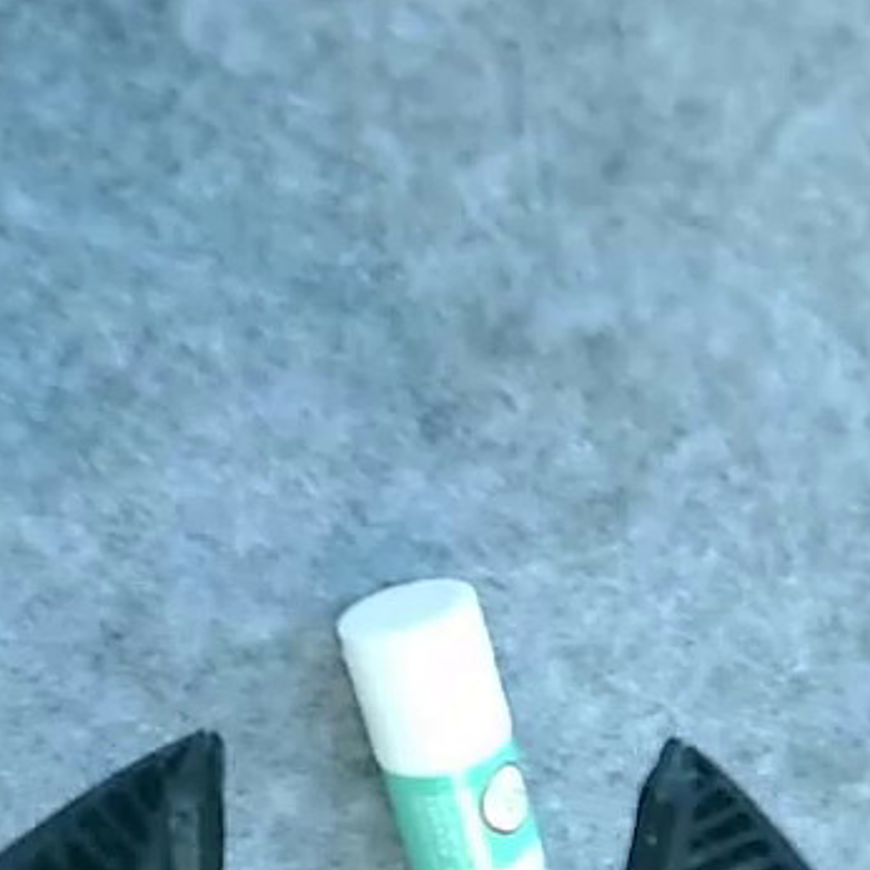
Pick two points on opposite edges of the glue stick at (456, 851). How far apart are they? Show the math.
Physical size ≈ 1.9 cm
Edges: (410, 866), (537, 827)
Size in pixels = √((537 - 410)² + (866 - 827)²) = 133 px
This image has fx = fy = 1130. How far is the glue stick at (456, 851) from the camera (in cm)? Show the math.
Distance = focal length · physical size / size in pixels = 1130 · 1.9 / 133 = 16.1 cm
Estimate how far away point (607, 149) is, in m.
0.156
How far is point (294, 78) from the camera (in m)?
0.147
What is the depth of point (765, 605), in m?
0.175
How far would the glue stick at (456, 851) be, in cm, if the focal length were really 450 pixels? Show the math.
Distance = focal length · physical size / size in pixels = 450 · 1.9 / 133 = 6.4 cm
